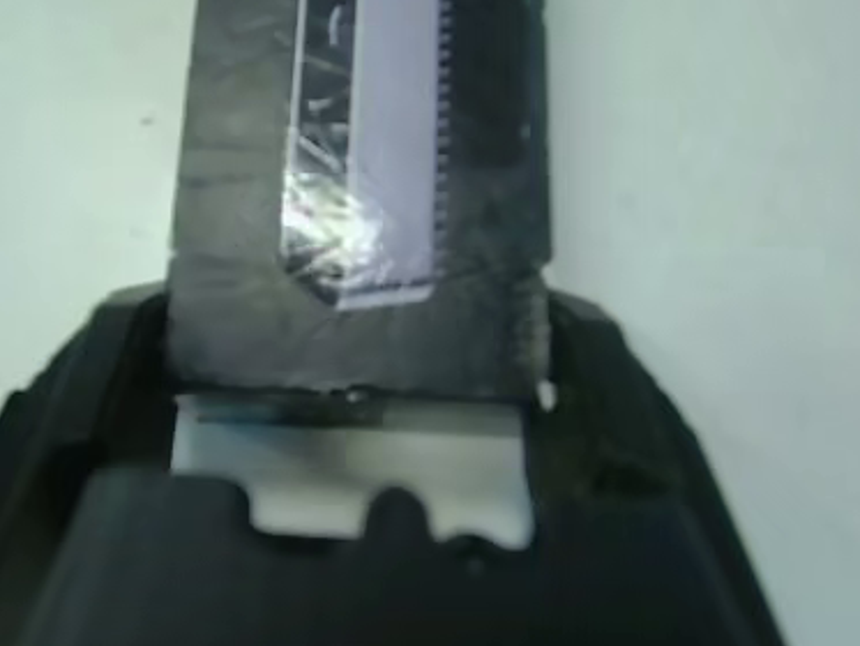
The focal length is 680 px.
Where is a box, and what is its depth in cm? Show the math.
Position in the image: (365, 229)
Opposite edges: (188, 92), (546, 103)
Apparent size = √((546 − 188)² + (103 − 92)²) = 358 px
Real size ≈ 5.3 cm
Distance from the camera = focal length × real size / apparent size = 680 × 5.3 / 358 = 10.1 cm
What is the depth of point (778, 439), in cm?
11.6
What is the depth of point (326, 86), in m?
0.101
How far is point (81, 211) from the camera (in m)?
0.132
